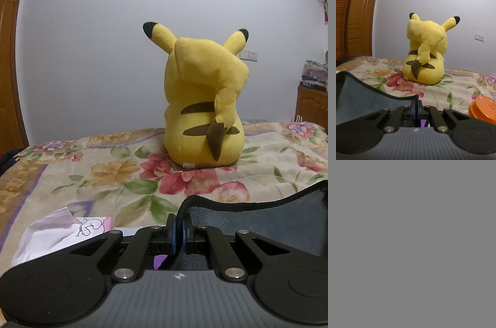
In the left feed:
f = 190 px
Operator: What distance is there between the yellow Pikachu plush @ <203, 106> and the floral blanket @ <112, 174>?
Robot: approximately 300 millimeters
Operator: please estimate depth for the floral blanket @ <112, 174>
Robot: approximately 506 millimeters
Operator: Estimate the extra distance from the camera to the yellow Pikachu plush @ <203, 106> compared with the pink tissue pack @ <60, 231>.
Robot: approximately 255 millimeters
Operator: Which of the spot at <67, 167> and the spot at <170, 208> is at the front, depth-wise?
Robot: the spot at <170, 208>
